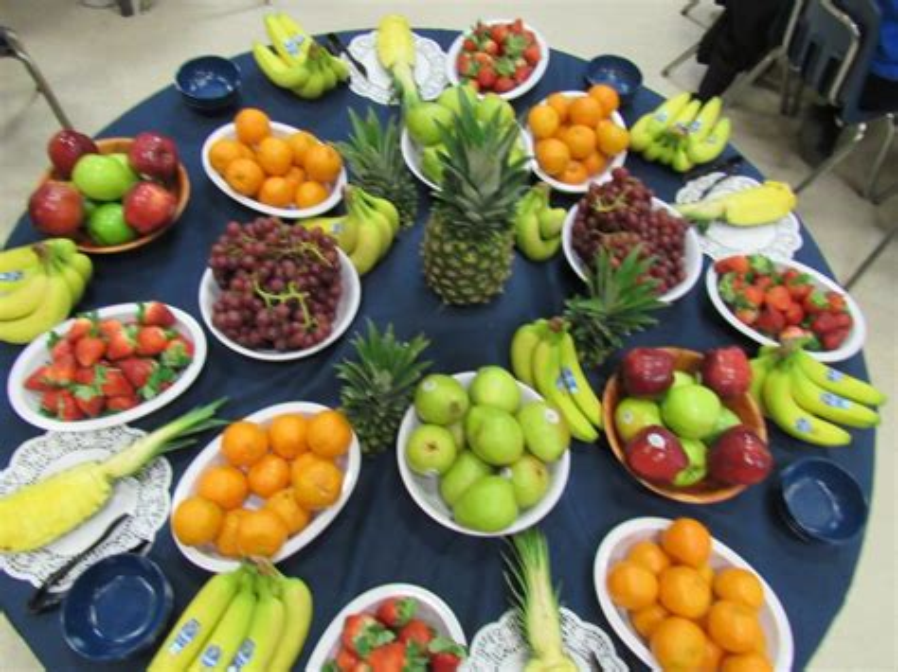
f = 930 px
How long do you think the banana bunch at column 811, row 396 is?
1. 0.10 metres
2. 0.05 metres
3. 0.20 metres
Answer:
3
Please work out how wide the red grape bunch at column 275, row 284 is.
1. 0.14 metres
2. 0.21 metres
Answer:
2
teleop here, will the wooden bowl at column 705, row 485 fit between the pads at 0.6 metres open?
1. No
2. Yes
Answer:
2
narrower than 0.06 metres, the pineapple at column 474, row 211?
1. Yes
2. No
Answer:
2
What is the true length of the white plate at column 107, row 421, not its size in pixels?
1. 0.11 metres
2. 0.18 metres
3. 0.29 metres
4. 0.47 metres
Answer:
3
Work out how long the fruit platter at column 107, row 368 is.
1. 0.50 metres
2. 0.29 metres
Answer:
2
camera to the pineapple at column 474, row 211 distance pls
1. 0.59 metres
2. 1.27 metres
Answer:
2
